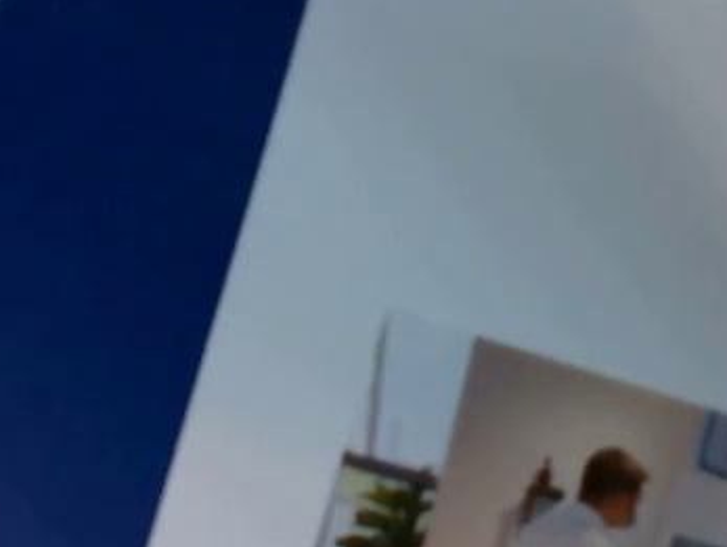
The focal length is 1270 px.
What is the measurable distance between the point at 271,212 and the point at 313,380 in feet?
0.058

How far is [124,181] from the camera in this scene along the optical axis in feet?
0.435

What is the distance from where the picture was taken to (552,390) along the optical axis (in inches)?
5.02

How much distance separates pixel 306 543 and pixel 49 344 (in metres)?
0.034

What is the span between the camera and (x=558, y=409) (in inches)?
5.02

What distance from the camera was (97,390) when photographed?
0.133 meters

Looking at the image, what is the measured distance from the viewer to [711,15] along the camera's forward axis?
0.408ft

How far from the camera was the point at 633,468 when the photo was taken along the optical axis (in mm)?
126

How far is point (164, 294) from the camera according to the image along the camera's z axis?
0.132 meters

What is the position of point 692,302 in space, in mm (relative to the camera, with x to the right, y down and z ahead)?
(33, 3, 125)

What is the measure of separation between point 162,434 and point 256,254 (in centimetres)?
2.1

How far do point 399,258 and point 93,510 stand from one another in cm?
4.1

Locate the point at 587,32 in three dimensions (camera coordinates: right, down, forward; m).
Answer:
(0.022, -0.024, 0.126)

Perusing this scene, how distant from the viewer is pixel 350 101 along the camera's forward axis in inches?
5.10

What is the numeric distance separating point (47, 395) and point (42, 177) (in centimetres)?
2.3

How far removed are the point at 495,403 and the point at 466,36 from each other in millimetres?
37

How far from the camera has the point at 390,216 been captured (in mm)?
129

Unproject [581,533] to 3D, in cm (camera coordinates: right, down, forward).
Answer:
(2.2, 2.6, 12.7)
